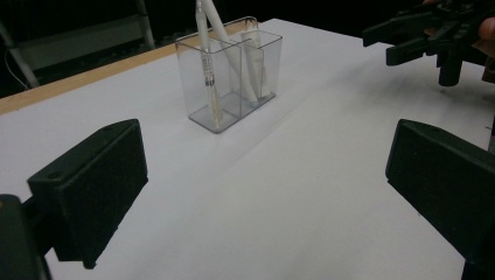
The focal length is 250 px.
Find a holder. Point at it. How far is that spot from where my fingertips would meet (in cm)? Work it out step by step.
Where the fingertips would meet: at (258, 129), depth ≈ 10.8 cm
Holder: at (229, 74), depth ≈ 27.7 cm
Ahead = object depth − fingertip depth = 27.7 − 10.8 = 16.9 cm
Right of the fingertips ≈ -2.5 cm
Down from the fingertips ≈ -6.8 cm
Total distance = √(ahead² + right² + down²) = √(16.9² + (-2.5)² + (-6.8)²) = 18.4 cm
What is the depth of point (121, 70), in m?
0.484
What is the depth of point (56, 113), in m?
0.345
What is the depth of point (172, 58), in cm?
48.4
